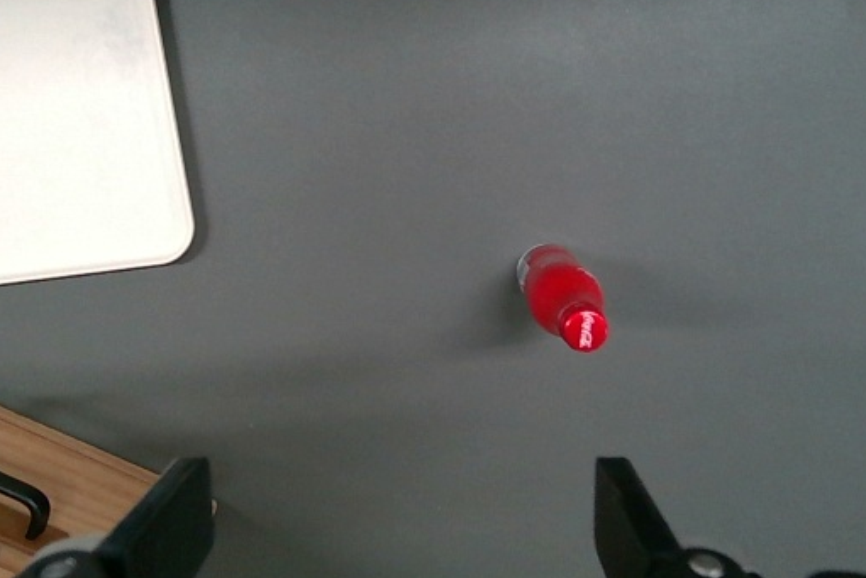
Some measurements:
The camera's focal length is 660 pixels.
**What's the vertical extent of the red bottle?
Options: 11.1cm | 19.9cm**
19.9cm

